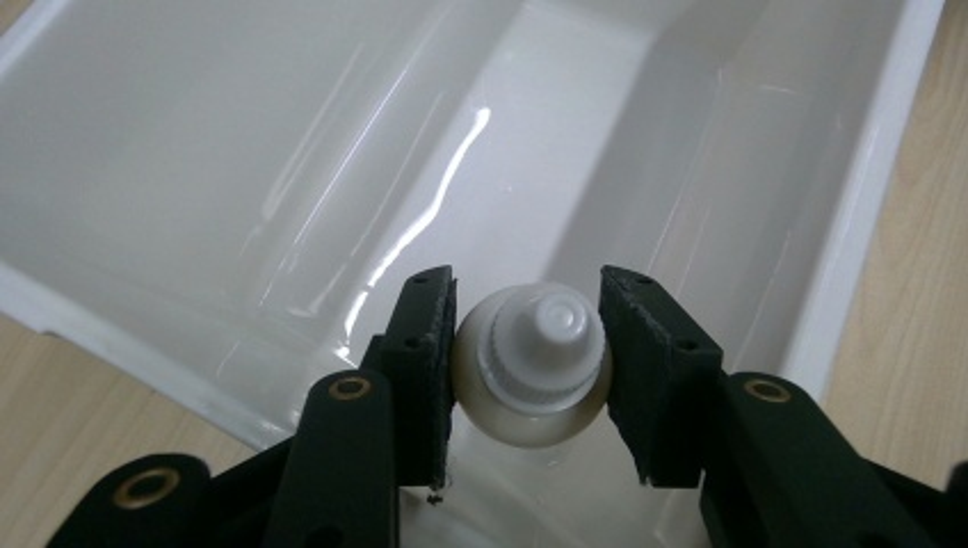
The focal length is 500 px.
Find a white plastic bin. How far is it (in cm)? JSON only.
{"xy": [868, 215], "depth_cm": 9.0}
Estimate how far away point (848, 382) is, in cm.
20.6
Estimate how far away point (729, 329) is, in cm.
21.3
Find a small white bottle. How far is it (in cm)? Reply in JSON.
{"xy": [530, 366], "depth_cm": 8.1}
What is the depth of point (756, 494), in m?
0.056
